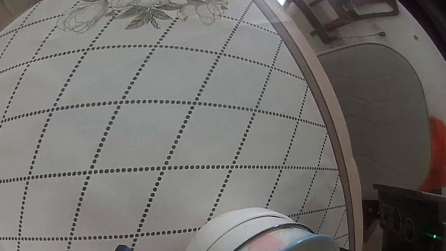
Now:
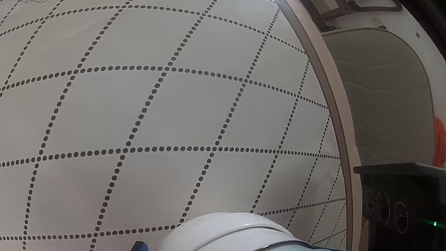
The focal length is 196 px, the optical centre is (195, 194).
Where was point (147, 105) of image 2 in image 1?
[180, 133]
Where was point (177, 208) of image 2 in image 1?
[203, 214]
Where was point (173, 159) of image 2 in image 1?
[200, 175]
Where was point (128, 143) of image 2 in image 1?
[166, 162]
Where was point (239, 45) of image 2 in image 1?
[249, 80]
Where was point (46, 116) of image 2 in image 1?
[96, 137]
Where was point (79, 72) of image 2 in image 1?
[124, 102]
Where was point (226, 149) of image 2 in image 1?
[241, 166]
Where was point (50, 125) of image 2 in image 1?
[100, 145]
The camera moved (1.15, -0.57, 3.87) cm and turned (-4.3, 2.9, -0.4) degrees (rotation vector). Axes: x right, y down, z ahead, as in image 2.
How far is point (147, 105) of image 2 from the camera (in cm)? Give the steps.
In image 1: (180, 133)
Lens distortion: too large to triangulate
Estimated depth: about 11.7 cm
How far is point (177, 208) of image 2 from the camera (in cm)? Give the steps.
In image 1: (203, 214)
Lens distortion: small
With the camera's turn undone = (203, 214) rotated by (4.3, -2.9, 0.4) degrees = (193, 199)
Disparity in x = 193 - 177 = 16 px
Pixels from centre = 193 - 195 = -2 px
Depth = (focal length * move right - pixels from centre * move ahead) / disparity = (196 * 1.15 - (-2) * 3.87) / 16 = (225.4 - (-7.74)) / 16 = 233.14 / 16 = 14.6 cm
